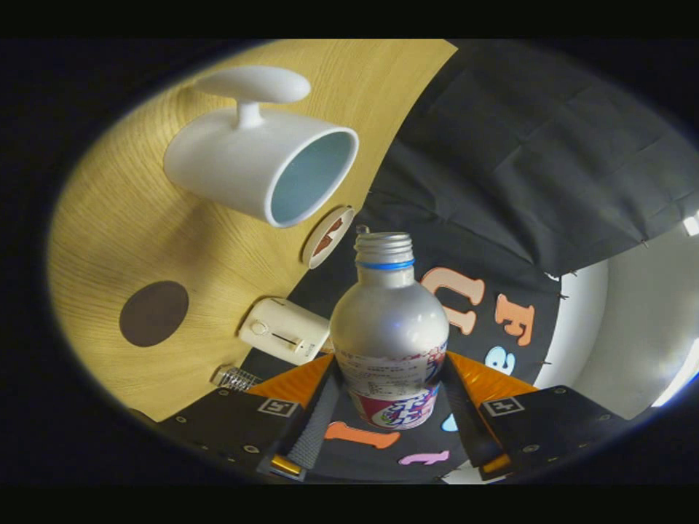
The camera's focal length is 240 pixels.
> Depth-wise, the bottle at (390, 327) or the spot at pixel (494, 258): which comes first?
the bottle at (390, 327)
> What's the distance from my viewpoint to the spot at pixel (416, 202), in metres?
0.906 m
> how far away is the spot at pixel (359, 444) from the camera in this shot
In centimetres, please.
60.1 cm
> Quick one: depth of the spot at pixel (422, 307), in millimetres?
104 mm
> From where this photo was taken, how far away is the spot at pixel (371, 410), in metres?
0.116 m
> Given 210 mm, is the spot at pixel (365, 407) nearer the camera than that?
yes
